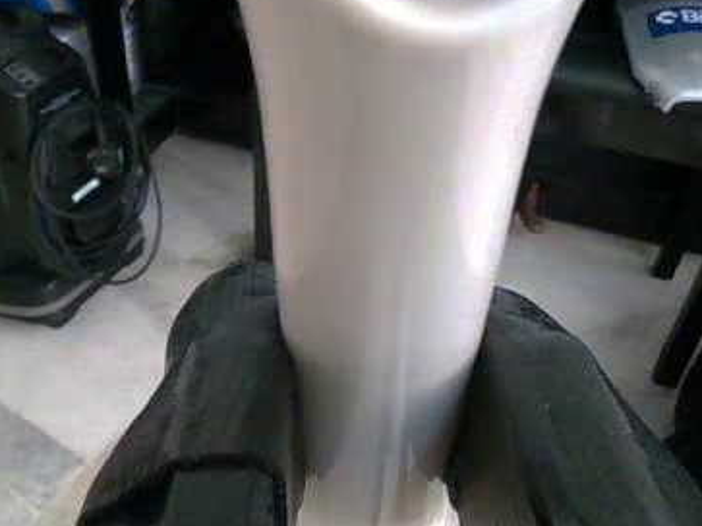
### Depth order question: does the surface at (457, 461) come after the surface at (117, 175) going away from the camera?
no

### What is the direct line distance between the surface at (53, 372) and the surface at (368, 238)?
about 1.083 metres

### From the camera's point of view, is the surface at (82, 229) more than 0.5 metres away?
yes

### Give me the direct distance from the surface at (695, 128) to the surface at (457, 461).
about 0.868 metres

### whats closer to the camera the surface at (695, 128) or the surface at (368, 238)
the surface at (368, 238)

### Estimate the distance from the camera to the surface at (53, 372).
about 1.059 metres

